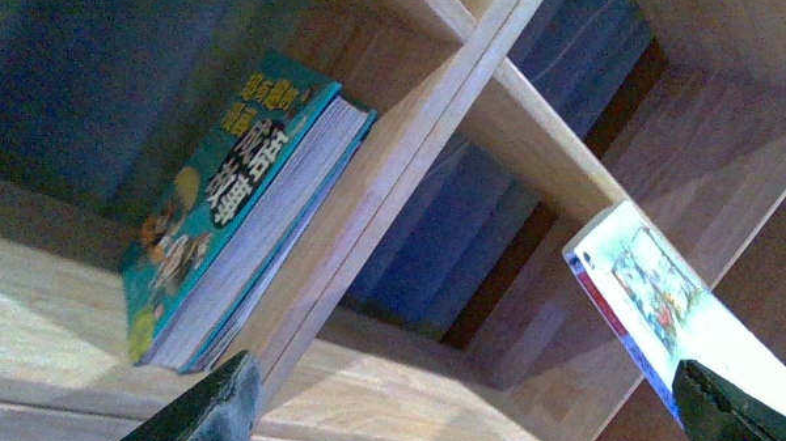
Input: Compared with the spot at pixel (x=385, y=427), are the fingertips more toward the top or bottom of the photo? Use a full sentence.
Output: The fingertips are closer to the top edge than the spot at pixel (x=385, y=427).
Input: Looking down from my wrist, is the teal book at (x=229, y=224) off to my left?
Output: Yes.
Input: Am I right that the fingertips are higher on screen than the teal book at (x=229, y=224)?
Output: No.
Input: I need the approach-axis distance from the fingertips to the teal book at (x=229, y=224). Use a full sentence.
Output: The fingertips would come level with the teal book at (x=229, y=224) after a forward move of 25 centimetres.
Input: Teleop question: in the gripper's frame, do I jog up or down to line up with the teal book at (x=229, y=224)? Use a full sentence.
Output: To aim directly at the teal book at (x=229, y=224), the end effector must shift, in its own frame, down.
